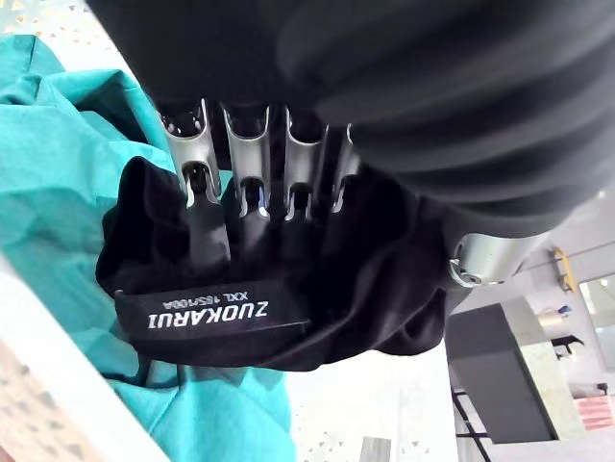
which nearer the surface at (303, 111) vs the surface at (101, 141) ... the surface at (303, 111)
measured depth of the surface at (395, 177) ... 7.1cm
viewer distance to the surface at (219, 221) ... 9.8cm
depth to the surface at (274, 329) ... 9.4cm
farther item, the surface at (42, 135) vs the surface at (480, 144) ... the surface at (42, 135)
